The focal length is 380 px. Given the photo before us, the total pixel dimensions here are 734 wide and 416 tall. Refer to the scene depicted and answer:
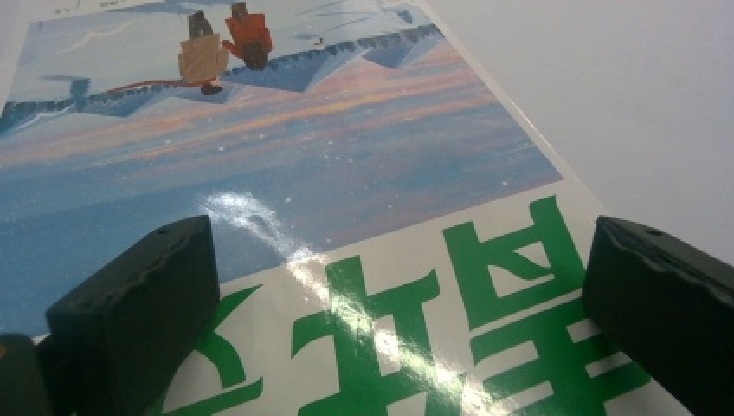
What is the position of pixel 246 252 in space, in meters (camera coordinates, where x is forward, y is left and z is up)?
(0.102, 0.032, -0.012)

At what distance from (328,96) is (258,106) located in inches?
0.99

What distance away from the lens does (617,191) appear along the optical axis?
0.445 ft

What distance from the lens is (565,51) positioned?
18.5 cm

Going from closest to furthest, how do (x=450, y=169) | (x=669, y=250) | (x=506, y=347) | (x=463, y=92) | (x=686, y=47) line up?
1. (x=669, y=250)
2. (x=506, y=347)
3. (x=450, y=169)
4. (x=463, y=92)
5. (x=686, y=47)

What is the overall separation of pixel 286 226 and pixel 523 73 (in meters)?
0.14

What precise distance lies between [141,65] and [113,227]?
78mm

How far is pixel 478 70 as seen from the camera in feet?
0.49

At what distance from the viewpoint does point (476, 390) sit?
0.270 feet

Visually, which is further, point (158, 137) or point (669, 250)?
point (158, 137)

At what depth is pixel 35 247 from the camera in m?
0.10

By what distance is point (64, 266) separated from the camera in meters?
0.10

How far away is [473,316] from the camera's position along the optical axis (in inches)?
3.62

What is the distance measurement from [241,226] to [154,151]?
0.146 ft

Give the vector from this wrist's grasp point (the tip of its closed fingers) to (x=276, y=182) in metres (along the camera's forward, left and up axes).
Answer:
(0.003, 0.036, 0.014)

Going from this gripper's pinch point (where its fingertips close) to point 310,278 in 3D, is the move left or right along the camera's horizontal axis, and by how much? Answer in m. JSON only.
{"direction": "left", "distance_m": 0.023}

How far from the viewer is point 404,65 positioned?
0.15 m

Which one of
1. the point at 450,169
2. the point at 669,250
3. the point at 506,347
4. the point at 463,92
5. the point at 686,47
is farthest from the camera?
the point at 686,47

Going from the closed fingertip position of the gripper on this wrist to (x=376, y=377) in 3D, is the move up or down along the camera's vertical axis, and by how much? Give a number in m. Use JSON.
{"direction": "down", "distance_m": 0.031}

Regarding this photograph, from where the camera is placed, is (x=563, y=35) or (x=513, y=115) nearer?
(x=513, y=115)

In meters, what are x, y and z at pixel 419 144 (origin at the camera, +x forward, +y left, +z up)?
(0.125, -0.018, 0.021)

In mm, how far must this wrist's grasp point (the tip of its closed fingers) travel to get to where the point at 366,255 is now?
15

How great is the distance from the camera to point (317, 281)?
0.10 m

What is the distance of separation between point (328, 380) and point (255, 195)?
0.06 m

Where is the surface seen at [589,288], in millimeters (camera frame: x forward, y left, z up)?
(87, -52, -19)

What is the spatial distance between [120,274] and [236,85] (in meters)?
0.10
